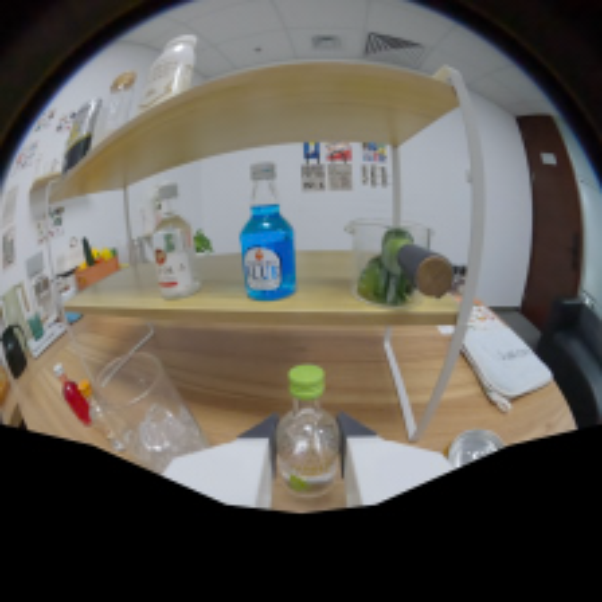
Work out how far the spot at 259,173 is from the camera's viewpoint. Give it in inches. Close to 5.7 in.
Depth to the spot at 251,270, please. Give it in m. Roughly 0.159 m.
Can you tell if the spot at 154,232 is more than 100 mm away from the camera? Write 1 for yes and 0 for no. 1
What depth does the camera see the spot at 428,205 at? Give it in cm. Somewhere near 167.6 cm.
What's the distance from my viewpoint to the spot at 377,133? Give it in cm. The spot at 377,133 sits about 21.2 cm away.
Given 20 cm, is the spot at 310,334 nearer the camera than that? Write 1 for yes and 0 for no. 0
